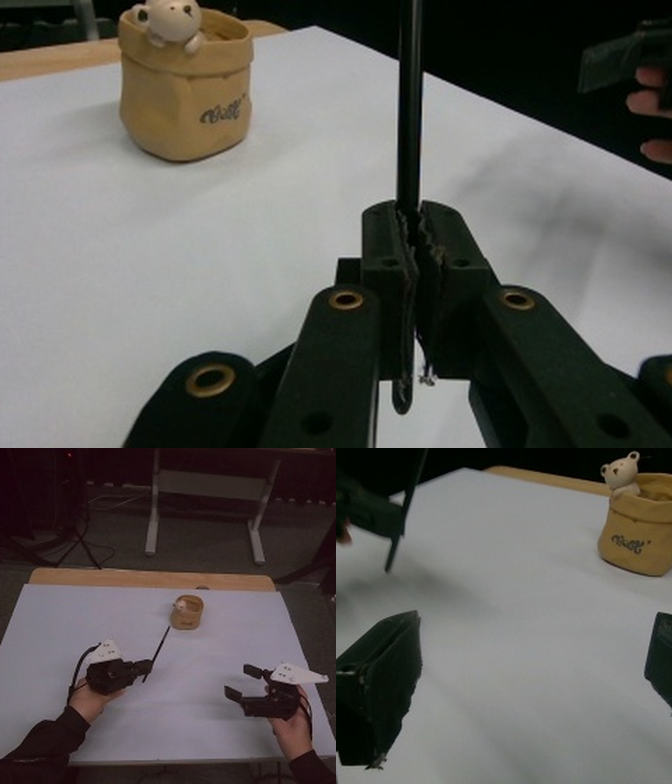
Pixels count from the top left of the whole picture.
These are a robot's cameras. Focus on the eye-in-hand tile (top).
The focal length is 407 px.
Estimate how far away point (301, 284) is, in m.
0.215
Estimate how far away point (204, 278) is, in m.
0.203
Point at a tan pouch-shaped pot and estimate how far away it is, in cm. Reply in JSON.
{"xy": [187, 88], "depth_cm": 23.9}
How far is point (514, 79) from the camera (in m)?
0.777
